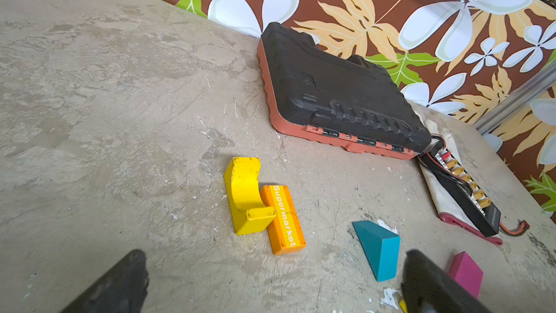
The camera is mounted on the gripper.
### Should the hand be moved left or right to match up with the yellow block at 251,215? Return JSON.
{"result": "left"}

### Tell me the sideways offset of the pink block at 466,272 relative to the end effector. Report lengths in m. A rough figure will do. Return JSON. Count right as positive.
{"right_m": 0.23}

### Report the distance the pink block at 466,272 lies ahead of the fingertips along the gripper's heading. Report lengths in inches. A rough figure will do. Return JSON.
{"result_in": 5}

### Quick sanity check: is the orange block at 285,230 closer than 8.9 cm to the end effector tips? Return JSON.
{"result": false}

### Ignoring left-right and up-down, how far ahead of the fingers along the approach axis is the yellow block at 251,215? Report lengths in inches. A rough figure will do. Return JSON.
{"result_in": 4}

